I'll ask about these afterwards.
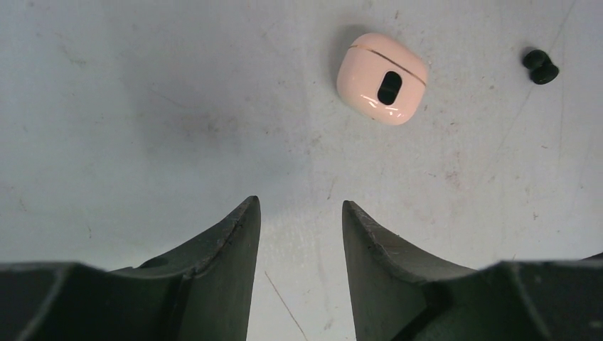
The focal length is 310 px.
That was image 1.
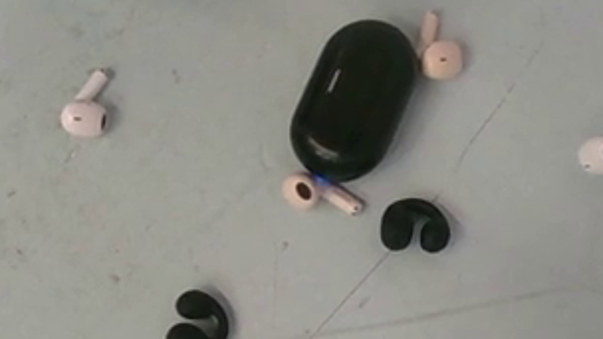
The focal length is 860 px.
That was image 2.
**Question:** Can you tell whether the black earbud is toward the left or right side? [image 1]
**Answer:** right

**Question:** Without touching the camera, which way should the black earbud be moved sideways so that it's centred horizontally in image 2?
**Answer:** right

